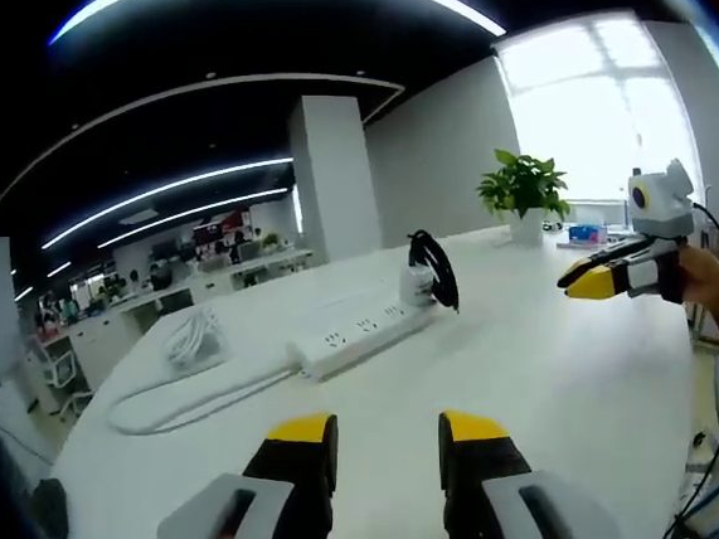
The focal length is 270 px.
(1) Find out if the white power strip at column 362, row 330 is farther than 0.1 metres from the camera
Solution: yes
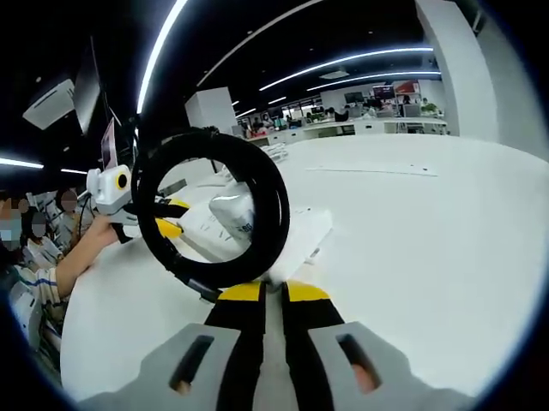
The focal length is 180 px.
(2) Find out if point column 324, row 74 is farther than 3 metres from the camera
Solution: yes
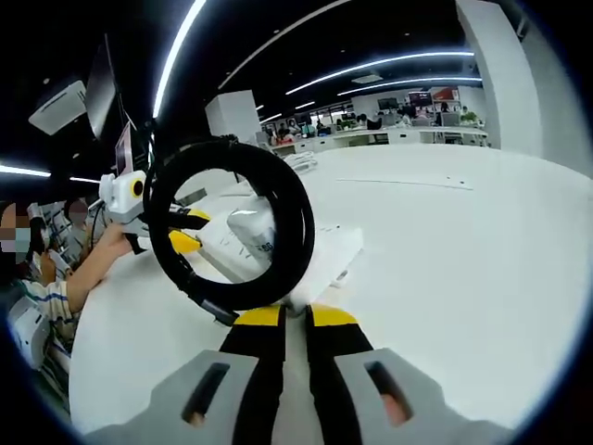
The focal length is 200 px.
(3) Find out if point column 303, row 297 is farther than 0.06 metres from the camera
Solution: yes
